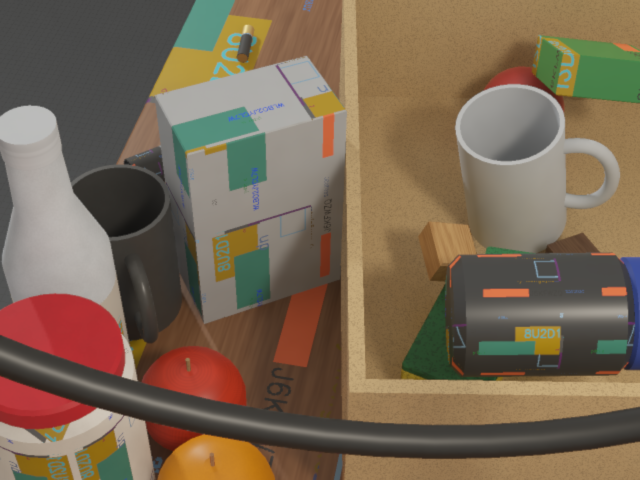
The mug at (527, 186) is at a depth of 713 mm.
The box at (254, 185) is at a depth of 668 mm.
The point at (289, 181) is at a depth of 679 mm.
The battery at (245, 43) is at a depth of 950 mm.
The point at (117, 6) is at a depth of 2126 mm.
